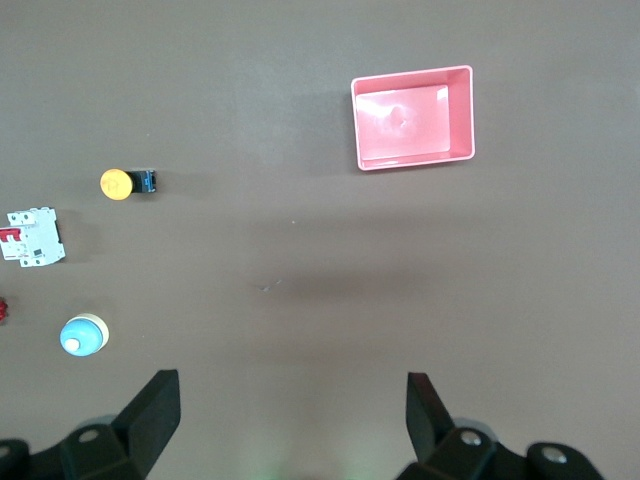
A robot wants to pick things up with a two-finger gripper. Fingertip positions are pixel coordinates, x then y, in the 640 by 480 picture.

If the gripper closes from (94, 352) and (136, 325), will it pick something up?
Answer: No

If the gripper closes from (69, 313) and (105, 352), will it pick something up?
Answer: Yes

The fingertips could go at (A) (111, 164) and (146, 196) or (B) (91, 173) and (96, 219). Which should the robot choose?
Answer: A

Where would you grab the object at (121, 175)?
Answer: [[122, 160], [133, 204]]

